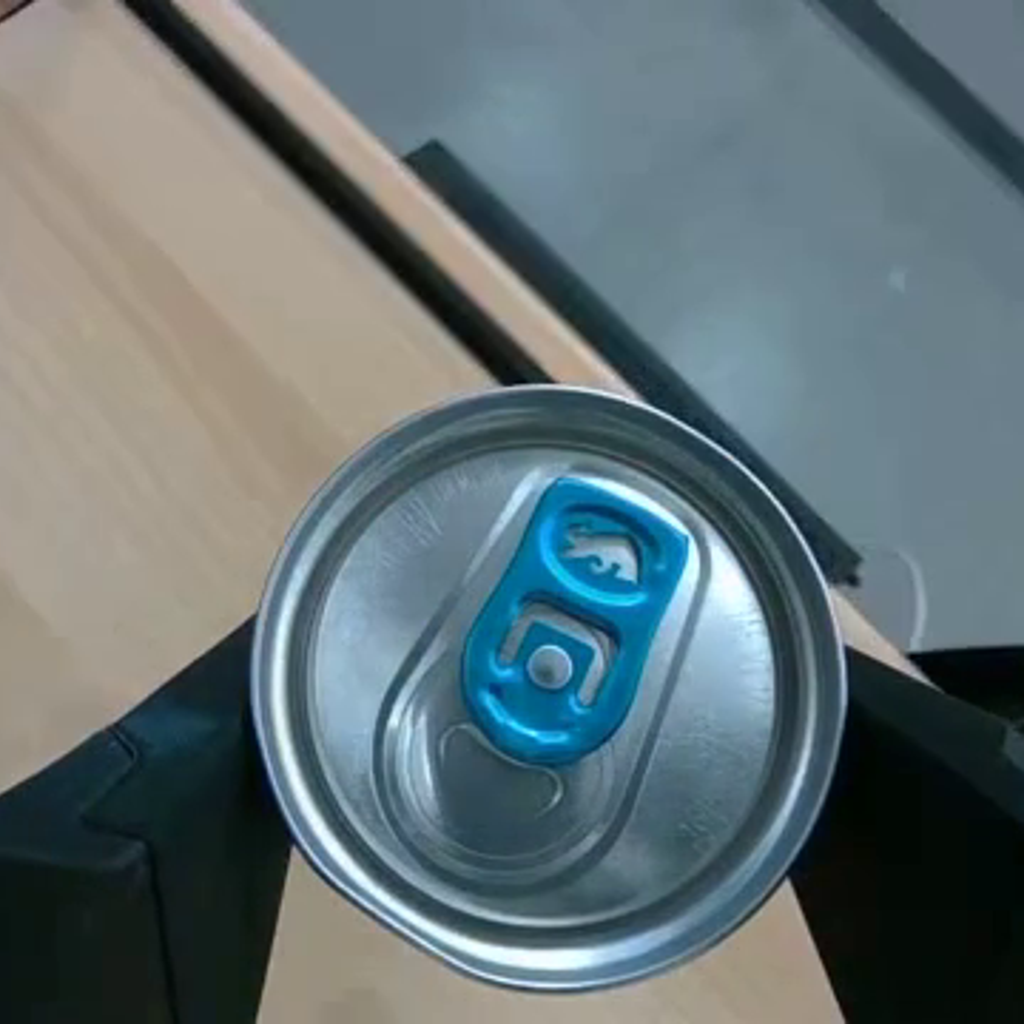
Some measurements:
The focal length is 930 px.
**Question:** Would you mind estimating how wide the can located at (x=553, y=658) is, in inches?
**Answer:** 2.0

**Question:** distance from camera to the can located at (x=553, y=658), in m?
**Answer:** 0.078

